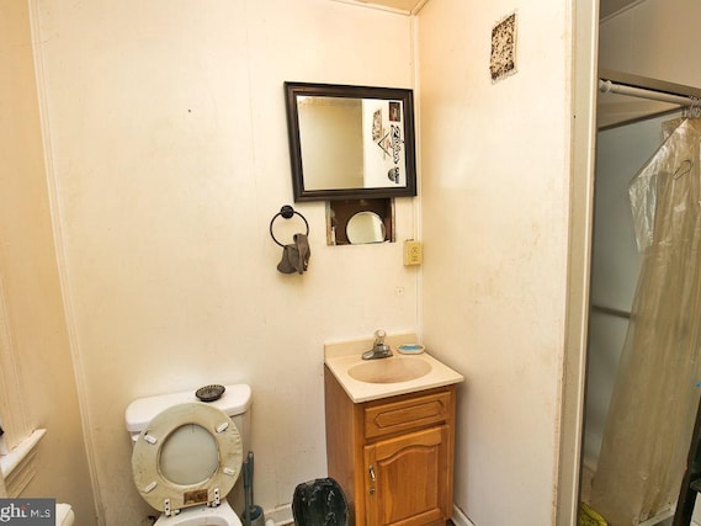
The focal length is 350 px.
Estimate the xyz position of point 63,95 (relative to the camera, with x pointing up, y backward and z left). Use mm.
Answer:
(601, -1315, 1025)

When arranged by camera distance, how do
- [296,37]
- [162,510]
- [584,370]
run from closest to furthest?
[584,370]
[162,510]
[296,37]

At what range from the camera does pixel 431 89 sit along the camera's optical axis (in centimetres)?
157

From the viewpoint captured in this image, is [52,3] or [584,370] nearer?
[584,370]

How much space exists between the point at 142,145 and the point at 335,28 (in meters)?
0.95

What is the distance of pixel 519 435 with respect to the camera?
120cm

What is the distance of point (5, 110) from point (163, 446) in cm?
119

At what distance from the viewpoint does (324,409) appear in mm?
1715

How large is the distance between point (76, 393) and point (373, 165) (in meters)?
1.51

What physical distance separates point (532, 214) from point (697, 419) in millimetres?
875

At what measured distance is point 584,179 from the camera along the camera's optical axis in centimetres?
95

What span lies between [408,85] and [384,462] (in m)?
1.66

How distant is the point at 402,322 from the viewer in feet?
5.90

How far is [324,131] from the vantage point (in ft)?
5.15

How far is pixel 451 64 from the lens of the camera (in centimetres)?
142

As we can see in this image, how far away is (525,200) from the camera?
1.12 m

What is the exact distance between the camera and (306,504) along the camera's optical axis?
5.15 feet

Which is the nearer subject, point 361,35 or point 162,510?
point 162,510

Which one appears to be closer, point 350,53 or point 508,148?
point 508,148

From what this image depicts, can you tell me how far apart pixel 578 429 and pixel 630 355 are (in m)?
0.52

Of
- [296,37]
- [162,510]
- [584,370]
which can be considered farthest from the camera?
[296,37]

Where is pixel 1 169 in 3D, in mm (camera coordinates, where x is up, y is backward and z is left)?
(273, -1076, 1012)

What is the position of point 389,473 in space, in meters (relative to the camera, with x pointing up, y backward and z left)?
(-0.83, -1.39, -0.16)
